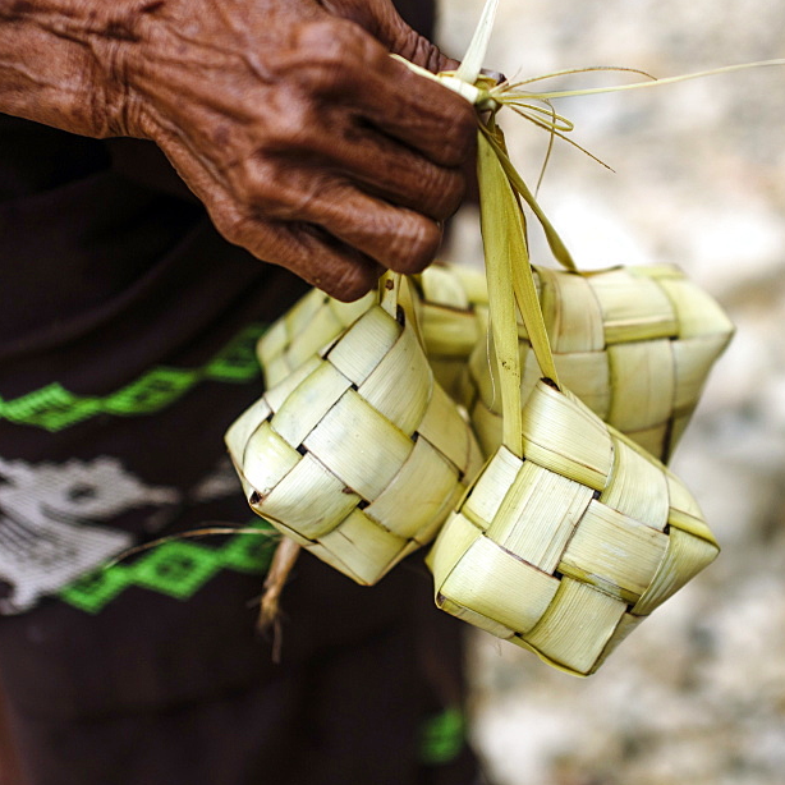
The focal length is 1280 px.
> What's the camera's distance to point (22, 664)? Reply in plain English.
In this image, the depth of point (22, 664) is roughly 536 millimeters.
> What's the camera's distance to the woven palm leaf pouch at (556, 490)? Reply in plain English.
In this image, the depth of the woven palm leaf pouch at (556, 490) is roughly 397 millimeters.
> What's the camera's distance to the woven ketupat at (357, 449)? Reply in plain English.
In this image, the depth of the woven ketupat at (357, 449) is roughly 397 millimeters.
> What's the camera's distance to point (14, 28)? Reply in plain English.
In this image, the depth of point (14, 28) is roughly 372 millimeters.
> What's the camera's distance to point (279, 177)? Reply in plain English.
In this image, the depth of point (279, 177) is roughly 346 millimeters.
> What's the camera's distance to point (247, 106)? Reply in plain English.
In this image, the depth of point (247, 106) is roughly 341 millimeters.
